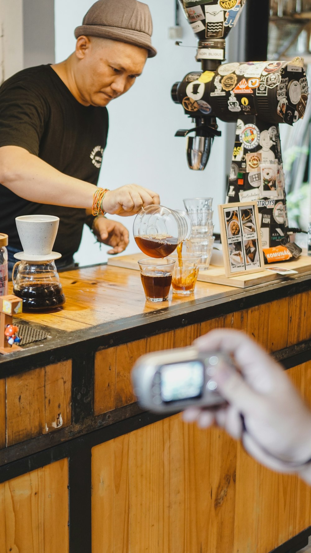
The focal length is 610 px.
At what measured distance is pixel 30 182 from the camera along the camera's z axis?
5.92 feet

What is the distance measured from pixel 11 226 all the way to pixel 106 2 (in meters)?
0.87

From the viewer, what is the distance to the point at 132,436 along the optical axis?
5.05 ft

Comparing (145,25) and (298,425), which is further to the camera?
(145,25)

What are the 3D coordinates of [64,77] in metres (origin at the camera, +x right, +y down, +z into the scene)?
(-0.35, -0.76, 2.33)

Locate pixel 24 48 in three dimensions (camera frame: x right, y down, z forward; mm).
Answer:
(-583, -1016, 2703)

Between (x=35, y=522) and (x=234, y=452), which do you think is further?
(x=234, y=452)

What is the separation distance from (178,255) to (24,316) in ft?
1.66

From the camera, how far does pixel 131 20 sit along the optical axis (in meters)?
2.07

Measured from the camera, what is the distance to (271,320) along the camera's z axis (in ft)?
6.38

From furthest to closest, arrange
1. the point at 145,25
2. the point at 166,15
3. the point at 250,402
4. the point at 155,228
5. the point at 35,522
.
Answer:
the point at 166,15 → the point at 145,25 → the point at 155,228 → the point at 35,522 → the point at 250,402

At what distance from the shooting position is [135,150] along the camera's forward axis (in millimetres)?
4000

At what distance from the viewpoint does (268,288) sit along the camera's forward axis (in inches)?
74.5

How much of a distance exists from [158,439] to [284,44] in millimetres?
4234

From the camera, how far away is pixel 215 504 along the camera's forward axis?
1.83m

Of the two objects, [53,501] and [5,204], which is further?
[5,204]

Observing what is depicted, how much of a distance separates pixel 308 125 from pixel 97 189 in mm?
6113

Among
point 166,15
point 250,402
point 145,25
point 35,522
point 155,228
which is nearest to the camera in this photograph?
point 250,402

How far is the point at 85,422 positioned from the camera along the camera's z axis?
1.41m

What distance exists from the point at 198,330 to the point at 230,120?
930 mm

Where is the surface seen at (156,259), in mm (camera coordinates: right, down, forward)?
(4, -48, 1739)

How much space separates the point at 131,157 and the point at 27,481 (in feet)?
9.69

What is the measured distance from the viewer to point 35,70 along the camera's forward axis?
2270mm
